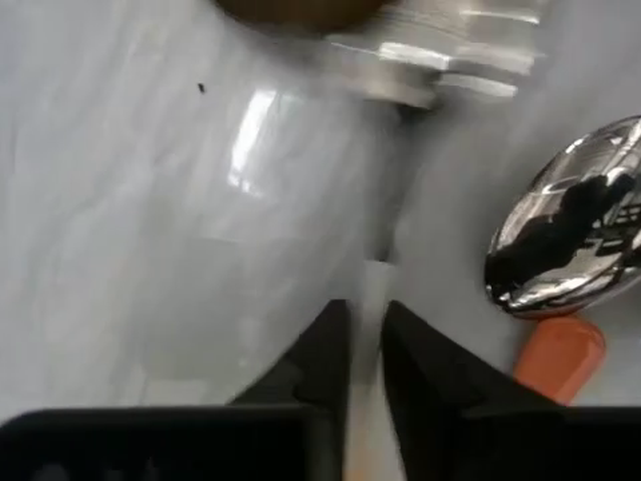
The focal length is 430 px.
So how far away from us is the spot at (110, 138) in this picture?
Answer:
10.2 cm
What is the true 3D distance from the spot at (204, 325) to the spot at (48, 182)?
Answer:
5.1 cm
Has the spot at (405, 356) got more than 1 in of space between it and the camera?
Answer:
Yes
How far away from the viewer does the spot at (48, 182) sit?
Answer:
10.4 cm
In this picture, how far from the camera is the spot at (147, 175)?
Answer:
10.5 cm
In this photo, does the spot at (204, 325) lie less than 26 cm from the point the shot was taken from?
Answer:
Yes
